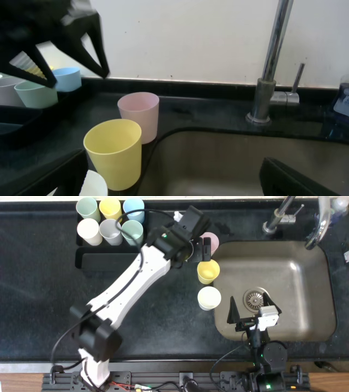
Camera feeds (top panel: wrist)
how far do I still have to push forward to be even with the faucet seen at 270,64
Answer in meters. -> 0.293
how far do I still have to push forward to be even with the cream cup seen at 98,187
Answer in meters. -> 0.038
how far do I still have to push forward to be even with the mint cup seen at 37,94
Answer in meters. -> 0.278
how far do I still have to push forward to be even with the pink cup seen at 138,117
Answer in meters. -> 0.186
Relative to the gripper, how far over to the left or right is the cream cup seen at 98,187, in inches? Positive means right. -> -2.9
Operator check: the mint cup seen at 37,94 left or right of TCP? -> left
